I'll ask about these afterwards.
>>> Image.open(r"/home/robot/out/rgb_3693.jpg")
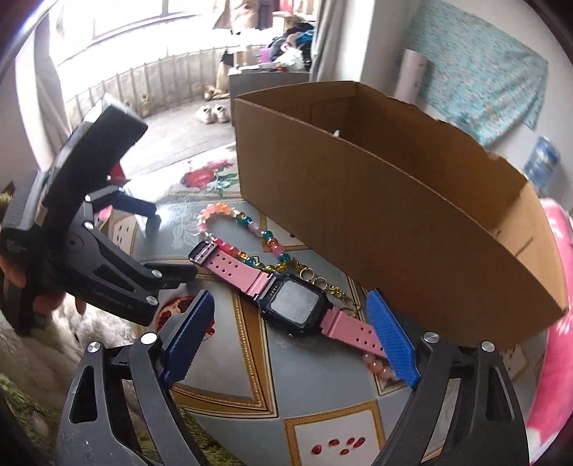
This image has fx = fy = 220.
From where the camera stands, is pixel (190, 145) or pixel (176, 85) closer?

That's pixel (190, 145).

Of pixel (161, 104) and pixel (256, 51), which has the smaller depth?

Pixel (256, 51), it seems.

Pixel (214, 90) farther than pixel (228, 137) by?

Estimated 0.51 m.

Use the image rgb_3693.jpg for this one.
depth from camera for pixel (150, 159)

Around 1.09 m.

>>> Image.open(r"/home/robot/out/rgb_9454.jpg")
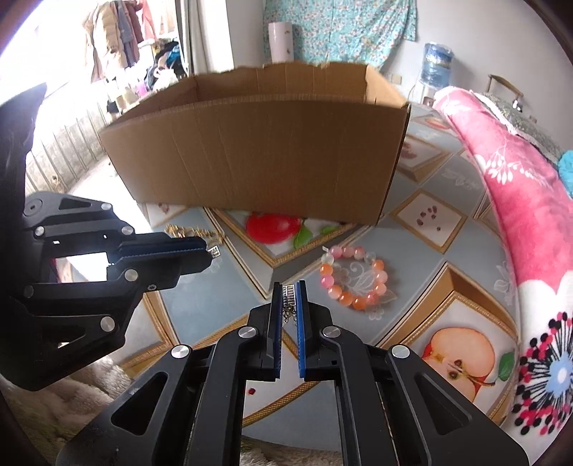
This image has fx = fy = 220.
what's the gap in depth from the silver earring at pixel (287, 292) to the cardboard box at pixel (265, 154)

0.03 m.

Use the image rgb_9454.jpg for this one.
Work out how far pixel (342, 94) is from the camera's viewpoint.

Approximately 0.28 m.

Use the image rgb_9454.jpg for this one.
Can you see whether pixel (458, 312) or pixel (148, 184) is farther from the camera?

It would be pixel (148, 184).

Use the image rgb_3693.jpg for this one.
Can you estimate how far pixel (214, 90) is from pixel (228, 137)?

Around 1.06 m.

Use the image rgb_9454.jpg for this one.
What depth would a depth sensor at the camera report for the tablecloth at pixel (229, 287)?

About 0.16 m from the camera.

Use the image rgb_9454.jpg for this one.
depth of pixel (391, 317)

It's roughly 0.14 m from the lens.

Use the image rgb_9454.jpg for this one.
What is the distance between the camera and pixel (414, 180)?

It's 0.23 m away.

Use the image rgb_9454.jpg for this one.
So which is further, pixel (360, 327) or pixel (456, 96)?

Pixel (456, 96) is further.

